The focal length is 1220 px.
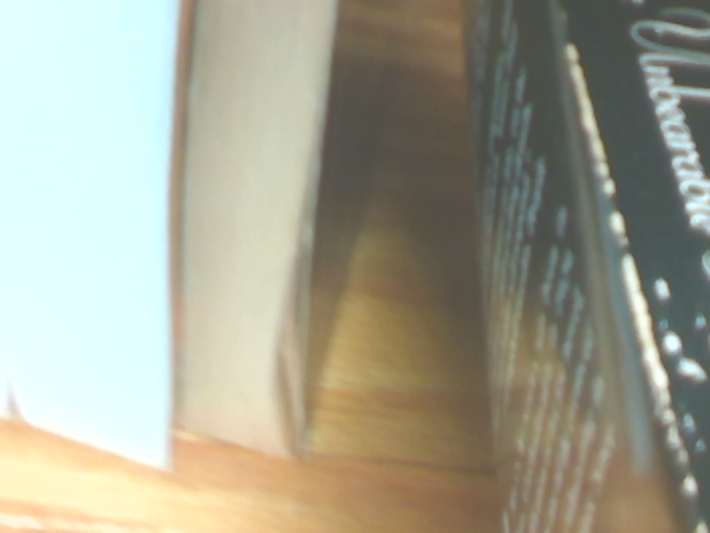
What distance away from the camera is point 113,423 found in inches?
8.88

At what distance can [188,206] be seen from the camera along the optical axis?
18.9 centimetres

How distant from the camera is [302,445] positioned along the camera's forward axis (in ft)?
0.798

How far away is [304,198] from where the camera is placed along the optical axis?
188 millimetres

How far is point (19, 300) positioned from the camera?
20.3 cm

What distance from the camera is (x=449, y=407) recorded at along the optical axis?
26.1 centimetres

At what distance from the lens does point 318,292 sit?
27.3cm

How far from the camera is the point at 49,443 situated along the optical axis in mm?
232

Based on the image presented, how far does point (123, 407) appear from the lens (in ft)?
0.727
